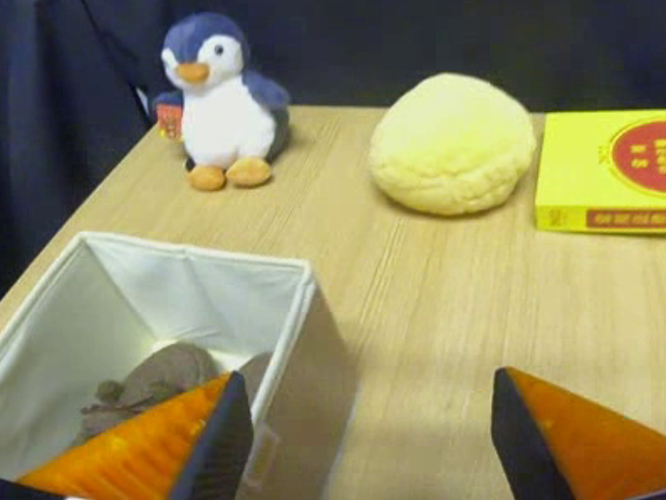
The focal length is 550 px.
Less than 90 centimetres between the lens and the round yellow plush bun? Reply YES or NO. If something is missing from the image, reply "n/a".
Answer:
YES
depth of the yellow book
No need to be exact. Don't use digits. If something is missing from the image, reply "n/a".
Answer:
Forty-seven centimetres
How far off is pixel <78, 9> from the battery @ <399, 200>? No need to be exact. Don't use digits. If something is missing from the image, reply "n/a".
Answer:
n/a
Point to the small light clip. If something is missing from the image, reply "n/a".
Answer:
n/a
